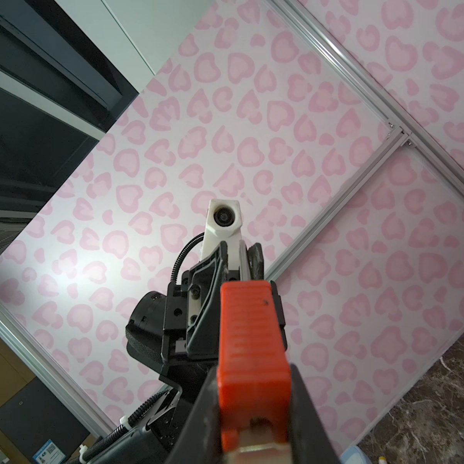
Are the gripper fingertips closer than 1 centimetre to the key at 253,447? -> no
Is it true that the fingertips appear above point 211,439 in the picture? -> yes
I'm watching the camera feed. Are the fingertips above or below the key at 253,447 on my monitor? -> above
